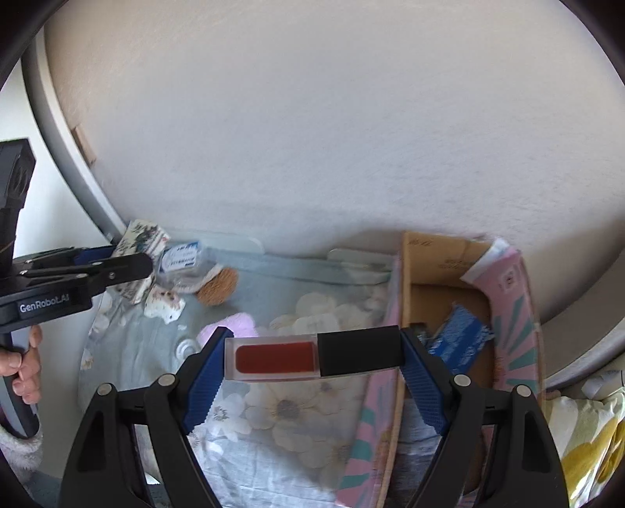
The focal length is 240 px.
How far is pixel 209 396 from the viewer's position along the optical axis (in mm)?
79

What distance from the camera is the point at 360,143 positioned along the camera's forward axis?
8.34 inches

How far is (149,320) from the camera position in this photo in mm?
345

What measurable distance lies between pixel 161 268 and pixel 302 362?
34.6 centimetres

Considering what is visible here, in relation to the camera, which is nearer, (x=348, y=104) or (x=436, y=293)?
(x=348, y=104)

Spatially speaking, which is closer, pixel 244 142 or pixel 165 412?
pixel 165 412

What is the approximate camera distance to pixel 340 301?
1.072 feet

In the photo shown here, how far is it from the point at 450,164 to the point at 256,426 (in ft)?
1.190

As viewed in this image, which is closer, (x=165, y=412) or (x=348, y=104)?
(x=165, y=412)

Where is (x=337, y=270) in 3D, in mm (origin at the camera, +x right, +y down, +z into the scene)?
(40, 12, 353)

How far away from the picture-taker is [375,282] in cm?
33.6

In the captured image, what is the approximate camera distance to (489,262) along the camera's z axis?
0.245 m

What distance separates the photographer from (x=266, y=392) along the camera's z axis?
0.266m

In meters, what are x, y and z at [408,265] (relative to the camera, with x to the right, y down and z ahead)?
(0.099, 0.003, 0.229)

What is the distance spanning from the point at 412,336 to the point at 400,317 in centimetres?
12.2

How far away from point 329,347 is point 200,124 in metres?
0.261

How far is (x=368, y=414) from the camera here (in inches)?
8.65

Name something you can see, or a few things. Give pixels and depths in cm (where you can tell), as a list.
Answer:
- brown puff (219, 285): 31.3 cm
- clear container (181, 255)
- tissue pack (142, 240)
- open pink cardboard box (511, 313): 22.2 cm
- tape ring (187, 346)
- lip gloss tube (313, 355): 9.8 cm
